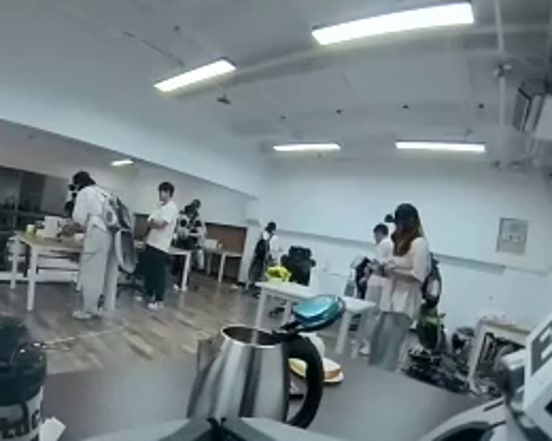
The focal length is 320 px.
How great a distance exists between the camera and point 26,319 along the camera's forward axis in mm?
2284

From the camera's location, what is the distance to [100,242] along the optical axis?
2.816 metres

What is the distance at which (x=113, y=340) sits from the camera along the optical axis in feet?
8.051

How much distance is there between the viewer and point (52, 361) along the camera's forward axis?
5.794 ft

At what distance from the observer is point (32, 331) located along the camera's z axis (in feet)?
6.892
